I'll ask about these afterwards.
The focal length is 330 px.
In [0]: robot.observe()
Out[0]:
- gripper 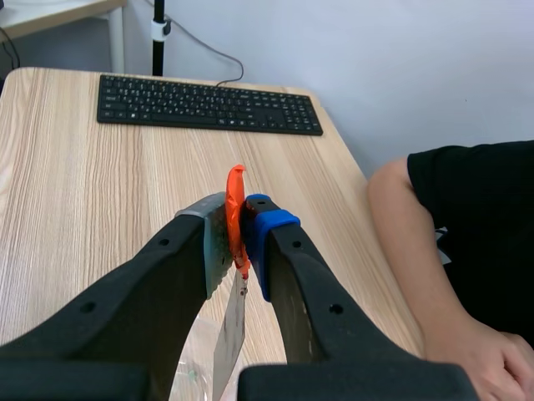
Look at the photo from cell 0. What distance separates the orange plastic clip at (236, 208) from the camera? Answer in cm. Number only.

11.7

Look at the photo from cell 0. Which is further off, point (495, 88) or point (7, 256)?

point (495, 88)

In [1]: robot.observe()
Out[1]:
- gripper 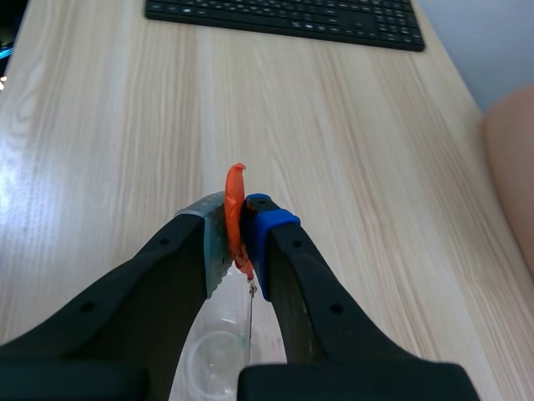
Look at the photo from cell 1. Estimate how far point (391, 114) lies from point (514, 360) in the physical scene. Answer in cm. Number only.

29.7

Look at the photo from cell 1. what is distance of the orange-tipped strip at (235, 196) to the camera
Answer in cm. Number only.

11.7

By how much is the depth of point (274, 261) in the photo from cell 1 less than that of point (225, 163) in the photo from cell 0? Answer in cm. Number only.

45.0

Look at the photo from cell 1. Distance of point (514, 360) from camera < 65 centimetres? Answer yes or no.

yes

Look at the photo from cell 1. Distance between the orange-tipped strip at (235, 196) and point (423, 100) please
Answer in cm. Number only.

42.3

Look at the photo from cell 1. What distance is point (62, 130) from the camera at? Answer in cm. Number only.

32.6

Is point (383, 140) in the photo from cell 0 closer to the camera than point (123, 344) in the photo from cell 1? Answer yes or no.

no

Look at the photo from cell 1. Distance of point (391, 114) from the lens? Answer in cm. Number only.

42.4

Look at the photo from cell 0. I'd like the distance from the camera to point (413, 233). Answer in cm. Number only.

48.2

